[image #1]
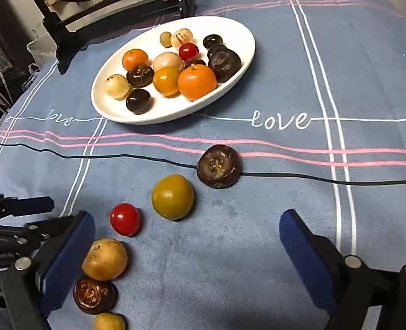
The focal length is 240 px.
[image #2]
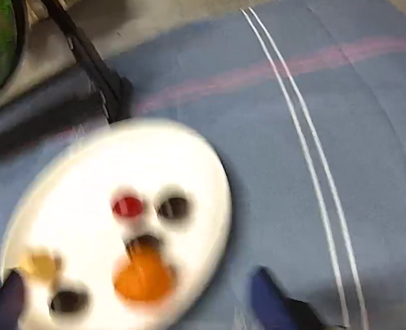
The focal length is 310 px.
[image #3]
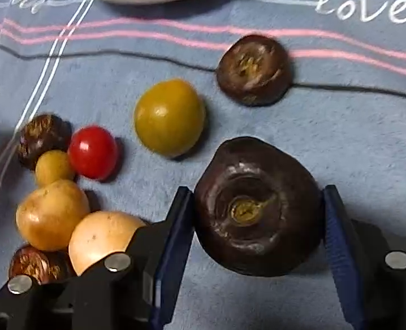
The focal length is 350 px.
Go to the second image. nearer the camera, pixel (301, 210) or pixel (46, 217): pixel (301, 210)
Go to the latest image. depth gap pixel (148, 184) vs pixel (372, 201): 5.1 cm
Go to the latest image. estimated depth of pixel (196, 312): 15.8 cm
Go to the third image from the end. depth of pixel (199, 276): 18.9 cm
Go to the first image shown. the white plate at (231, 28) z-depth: 33.3 cm
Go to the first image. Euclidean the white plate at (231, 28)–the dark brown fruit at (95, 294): 39.5 cm
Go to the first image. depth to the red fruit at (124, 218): 21.7 cm
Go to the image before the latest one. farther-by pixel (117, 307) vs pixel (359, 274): 4.6 cm
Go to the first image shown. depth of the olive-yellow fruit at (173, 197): 20.6 cm
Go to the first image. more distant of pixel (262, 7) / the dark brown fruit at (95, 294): pixel (262, 7)
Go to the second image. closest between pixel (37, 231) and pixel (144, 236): pixel (144, 236)
